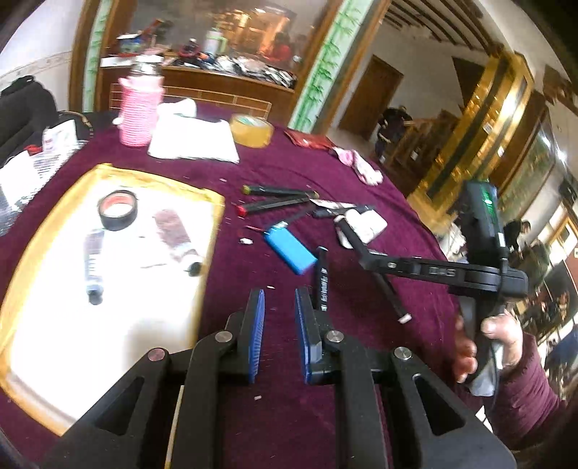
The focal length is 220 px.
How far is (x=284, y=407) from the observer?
0.160 m

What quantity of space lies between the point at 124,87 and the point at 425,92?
5.571 m

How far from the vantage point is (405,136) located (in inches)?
106.22

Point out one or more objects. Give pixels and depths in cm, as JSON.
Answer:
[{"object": "yellow-rimmed white tray", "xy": [108, 289], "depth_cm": 17.0}, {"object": "black tape roll", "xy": [117, 210], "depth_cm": 22.4}, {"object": "yellow tape roll", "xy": [251, 130], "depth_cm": 47.8}, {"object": "pink cup", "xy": [139, 108], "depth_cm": 29.3}, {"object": "red packet", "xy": [311, 139], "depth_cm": 65.1}, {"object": "blue lighter", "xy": [289, 251], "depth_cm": 28.1}]

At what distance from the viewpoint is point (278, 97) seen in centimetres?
107.3

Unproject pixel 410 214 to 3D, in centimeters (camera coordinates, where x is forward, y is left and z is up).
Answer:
(55.6, -38.0, 6.7)

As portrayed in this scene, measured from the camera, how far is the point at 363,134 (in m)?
4.457

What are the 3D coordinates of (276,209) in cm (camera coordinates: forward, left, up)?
(35.6, 0.3, 4.5)

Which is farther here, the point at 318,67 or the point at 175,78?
the point at 318,67

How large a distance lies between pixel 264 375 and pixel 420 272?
16.5cm

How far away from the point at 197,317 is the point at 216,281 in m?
0.048

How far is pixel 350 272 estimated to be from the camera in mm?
317

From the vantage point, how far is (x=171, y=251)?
0.719ft

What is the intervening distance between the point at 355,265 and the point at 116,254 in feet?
1.077

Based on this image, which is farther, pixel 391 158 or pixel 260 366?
pixel 391 158

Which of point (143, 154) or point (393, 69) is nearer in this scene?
point (143, 154)

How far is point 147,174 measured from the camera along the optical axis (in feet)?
0.785

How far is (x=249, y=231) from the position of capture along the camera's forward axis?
0.303m
